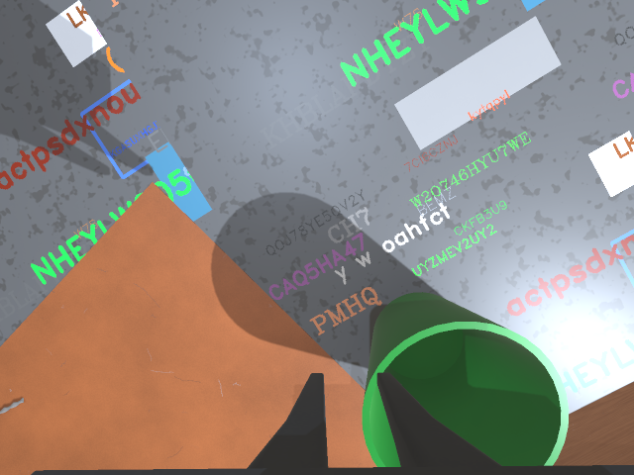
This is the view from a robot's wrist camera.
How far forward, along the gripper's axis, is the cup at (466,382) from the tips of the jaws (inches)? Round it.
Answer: 4 inches
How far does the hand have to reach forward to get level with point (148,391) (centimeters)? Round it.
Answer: 13 centimeters
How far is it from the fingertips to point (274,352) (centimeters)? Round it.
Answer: 13 centimeters
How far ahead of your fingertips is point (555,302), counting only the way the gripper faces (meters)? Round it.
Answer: 0.11 meters
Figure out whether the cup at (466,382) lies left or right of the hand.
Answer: right
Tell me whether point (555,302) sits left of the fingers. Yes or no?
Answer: no
